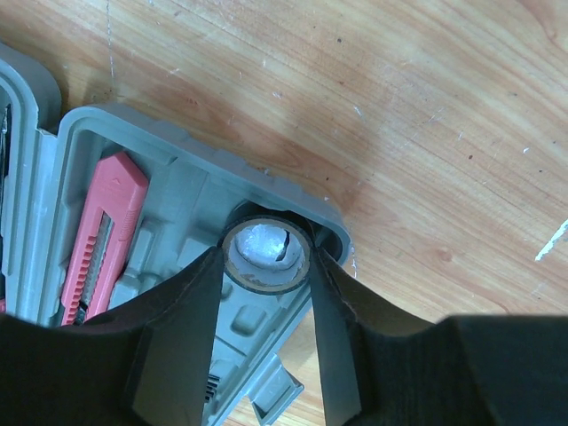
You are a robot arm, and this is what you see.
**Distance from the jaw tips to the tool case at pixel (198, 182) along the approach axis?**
approx. 2.5 cm

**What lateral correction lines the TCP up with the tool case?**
3.0 cm to the left

